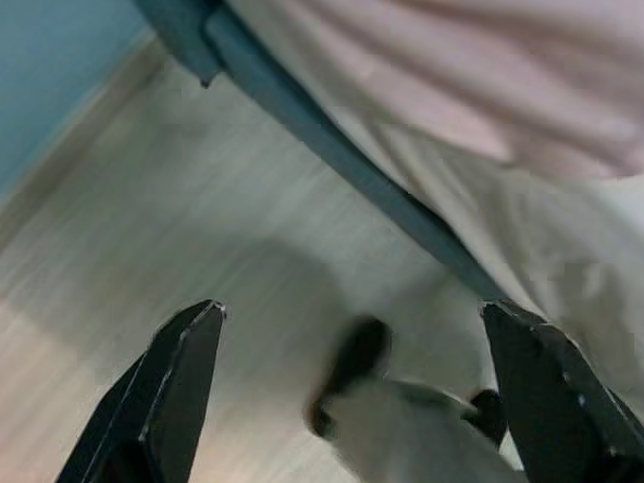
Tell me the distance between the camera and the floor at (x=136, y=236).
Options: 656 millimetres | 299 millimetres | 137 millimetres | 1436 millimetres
656 millimetres
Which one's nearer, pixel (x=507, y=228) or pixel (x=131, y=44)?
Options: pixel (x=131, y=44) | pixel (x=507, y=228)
pixel (x=507, y=228)
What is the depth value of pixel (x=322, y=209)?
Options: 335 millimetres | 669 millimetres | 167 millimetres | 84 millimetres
669 millimetres
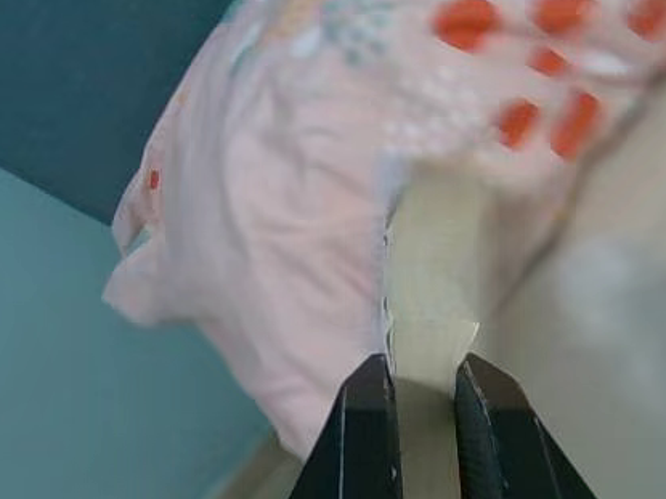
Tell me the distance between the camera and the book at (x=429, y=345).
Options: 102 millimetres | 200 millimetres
102 millimetres
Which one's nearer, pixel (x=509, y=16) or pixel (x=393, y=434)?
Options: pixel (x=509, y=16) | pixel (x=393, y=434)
pixel (x=393, y=434)
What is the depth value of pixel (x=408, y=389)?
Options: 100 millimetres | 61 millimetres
100 millimetres
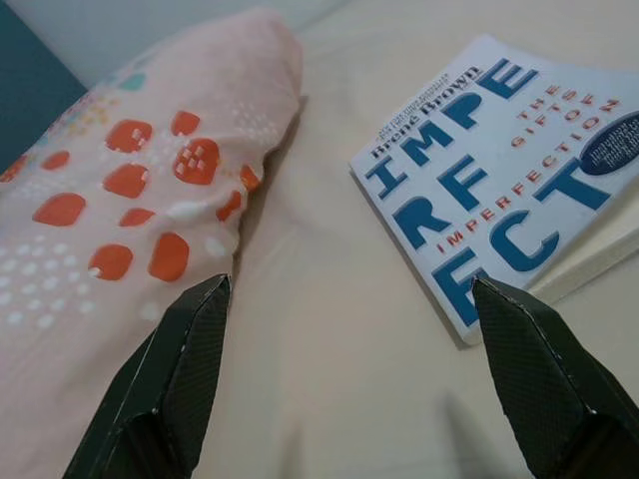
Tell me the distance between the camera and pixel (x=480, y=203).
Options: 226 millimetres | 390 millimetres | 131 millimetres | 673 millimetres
226 millimetres
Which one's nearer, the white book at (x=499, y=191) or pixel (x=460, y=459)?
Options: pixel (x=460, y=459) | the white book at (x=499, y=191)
pixel (x=460, y=459)
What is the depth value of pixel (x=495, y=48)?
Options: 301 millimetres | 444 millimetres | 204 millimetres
301 millimetres
